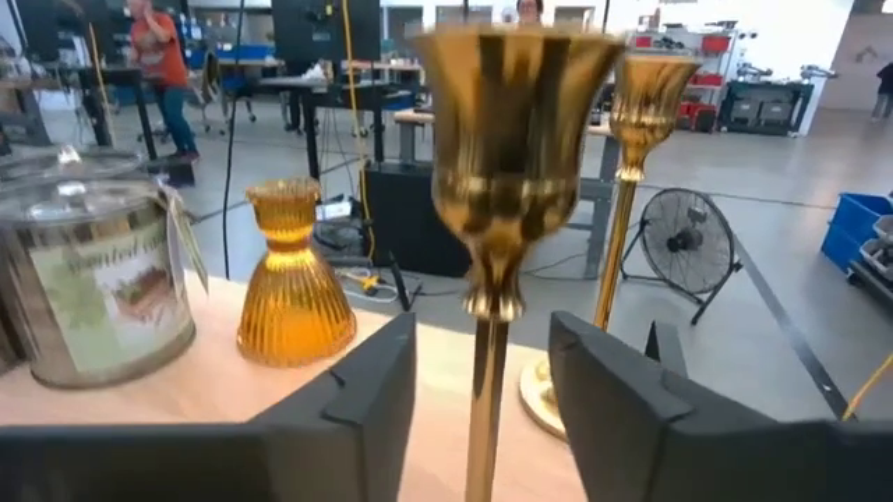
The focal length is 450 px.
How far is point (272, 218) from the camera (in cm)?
23.6
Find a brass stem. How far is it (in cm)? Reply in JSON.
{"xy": [491, 335], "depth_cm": 10.1}
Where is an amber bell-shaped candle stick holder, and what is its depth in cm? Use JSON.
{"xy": [299, 322], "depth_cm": 25.1}
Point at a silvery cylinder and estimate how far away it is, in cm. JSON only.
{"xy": [103, 325], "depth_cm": 21.4}
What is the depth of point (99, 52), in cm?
364.2
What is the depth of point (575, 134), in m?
0.082
